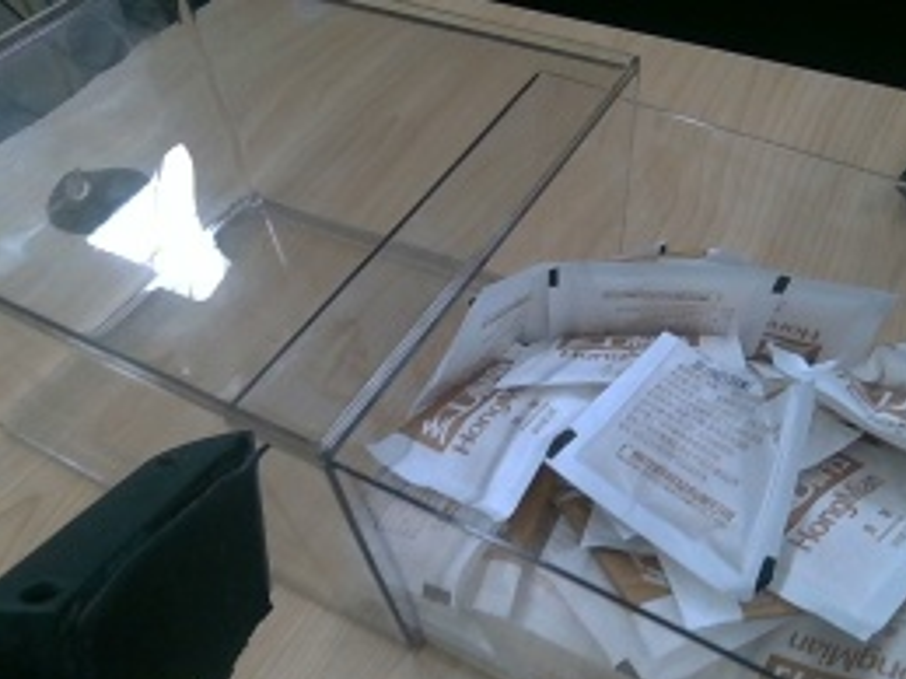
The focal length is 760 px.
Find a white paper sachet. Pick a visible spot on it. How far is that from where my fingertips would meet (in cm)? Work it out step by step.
Where the fingertips would meet: at (583, 463), depth: about 11.2 cm
White paper sachet: at (680, 446), depth: about 18.5 cm
Ahead = object depth - fingertip depth = 18.5 - 11.2 = 7.3 cm
Right of the fingertips: about 3.1 cm
Down from the fingertips: about 0.0 cm
Distance = sqrt(ahead^2 + right^2 + down^2) = sqrt(7.3^2 + 3.1^2 + 0.0^2) = 7.9 cm
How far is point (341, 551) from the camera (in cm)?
18.4
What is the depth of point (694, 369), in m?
0.20
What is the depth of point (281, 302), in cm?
31.9
